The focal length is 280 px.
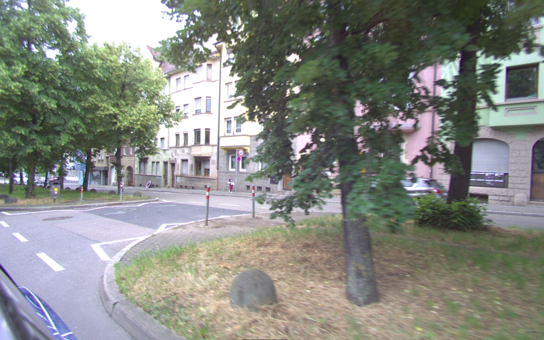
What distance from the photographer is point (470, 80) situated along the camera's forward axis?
3.42m

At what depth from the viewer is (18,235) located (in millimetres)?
7441

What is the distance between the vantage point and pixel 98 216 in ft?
36.1

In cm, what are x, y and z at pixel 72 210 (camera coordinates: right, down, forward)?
(-873, 180, 1263)

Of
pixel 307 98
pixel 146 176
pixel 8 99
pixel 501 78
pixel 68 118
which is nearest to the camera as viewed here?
pixel 307 98

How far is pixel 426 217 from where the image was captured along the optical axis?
6.68 m

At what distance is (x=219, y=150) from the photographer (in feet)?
91.9

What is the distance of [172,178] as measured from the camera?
3437 centimetres

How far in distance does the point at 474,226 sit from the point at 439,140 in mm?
3899

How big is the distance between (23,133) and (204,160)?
56.4 feet

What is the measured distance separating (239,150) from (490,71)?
76.6 feet

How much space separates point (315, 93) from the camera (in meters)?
2.80

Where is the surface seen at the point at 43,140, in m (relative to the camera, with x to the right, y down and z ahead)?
(-11.88, -1.49, 14.95)

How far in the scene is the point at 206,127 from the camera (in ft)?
94.6

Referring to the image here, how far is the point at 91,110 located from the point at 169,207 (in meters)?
10.1

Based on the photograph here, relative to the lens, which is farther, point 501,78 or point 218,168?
point 218,168

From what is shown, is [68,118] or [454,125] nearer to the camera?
[454,125]

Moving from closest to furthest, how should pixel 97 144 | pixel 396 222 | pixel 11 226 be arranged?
1. pixel 396 222
2. pixel 11 226
3. pixel 97 144

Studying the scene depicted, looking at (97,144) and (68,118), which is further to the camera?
(97,144)

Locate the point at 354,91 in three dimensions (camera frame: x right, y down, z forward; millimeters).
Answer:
(893, -777, 2904)

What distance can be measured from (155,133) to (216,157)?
1157 cm

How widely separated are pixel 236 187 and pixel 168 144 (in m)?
15.3

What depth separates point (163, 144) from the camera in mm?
35923
